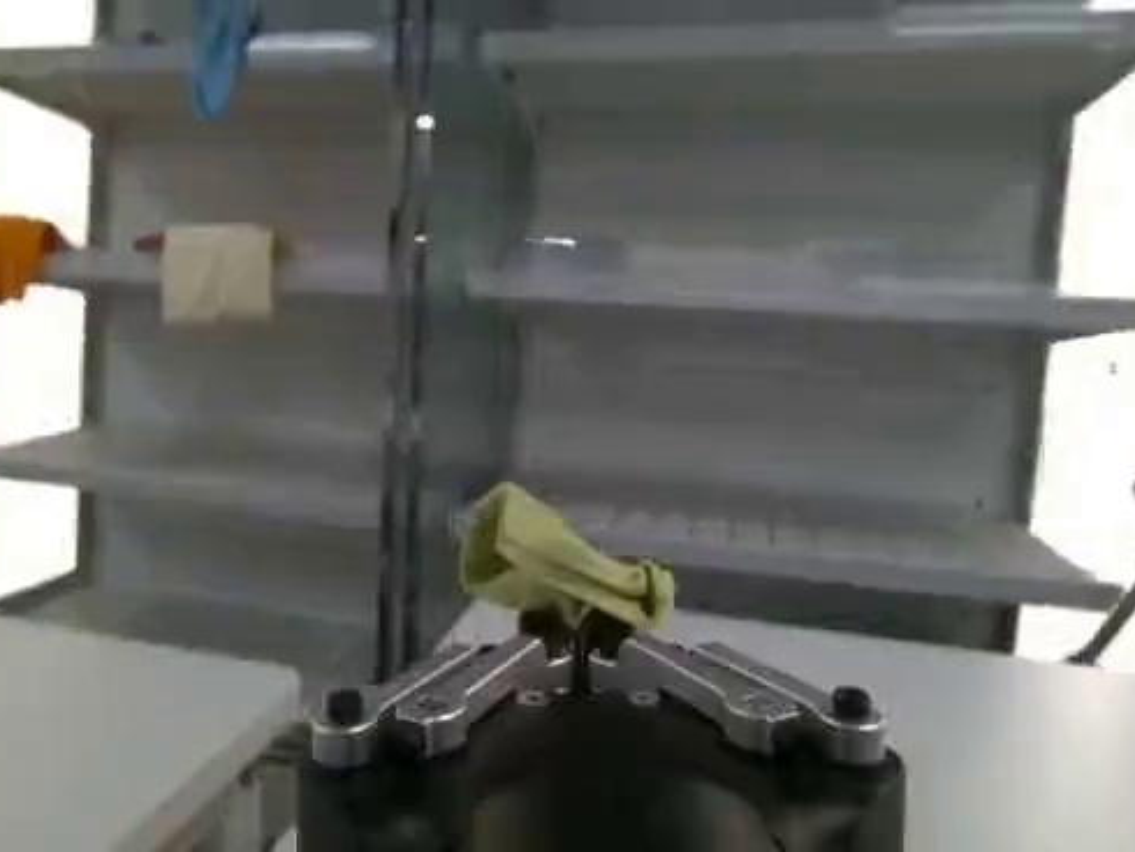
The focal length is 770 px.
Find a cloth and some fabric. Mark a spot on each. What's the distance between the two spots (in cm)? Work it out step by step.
Cloth: at (3, 246), depth ≈ 128.2 cm
Fabric: at (214, 255), depth ≈ 119.8 cm
Gap across the image ≈ 39.6 cm
Depth gap = 128.2 - 119.8 = 8.4 cm
Total distance = √(gap across the image² + depth gap²) = √(39.6² + 8.4²) = 40.5 cm
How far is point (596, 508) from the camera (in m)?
1.233
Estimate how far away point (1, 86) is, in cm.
141.2
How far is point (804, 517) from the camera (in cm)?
123.7
